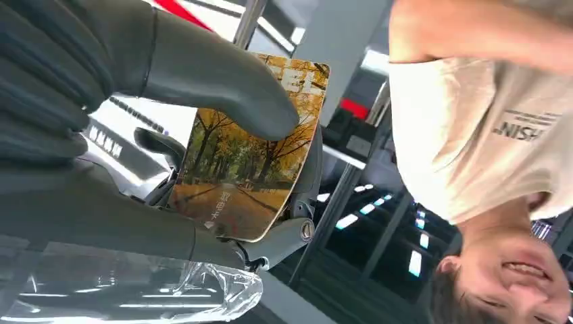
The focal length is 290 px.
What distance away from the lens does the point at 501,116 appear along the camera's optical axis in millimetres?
428

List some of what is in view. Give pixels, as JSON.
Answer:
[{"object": "card", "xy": [246, 152]}]

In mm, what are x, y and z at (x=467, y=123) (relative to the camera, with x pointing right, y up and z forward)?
(261, 58, 419)

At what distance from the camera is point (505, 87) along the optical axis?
0.410m

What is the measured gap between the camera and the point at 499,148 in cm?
44.5

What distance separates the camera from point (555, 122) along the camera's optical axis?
1.389 feet

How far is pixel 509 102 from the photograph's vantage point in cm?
41.9

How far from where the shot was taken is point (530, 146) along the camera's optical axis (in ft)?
1.440

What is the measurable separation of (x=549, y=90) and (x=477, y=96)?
10.7cm

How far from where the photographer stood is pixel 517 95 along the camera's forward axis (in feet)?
1.358

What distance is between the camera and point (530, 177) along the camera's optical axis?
0.462m

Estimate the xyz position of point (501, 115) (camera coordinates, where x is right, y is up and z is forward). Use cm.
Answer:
(31.7, 7.1, 42.7)
